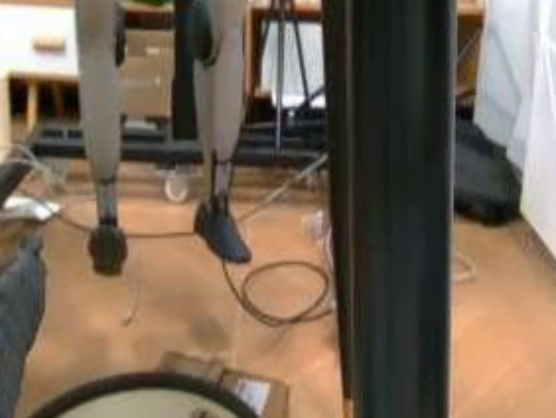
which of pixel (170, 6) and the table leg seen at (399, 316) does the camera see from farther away pixel (170, 6)
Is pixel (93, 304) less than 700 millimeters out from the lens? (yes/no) No.
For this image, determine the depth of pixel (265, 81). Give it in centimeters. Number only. 247.1
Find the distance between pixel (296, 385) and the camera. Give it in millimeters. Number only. 1316
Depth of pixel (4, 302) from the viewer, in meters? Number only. 0.100
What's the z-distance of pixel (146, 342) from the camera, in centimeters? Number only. 140.6
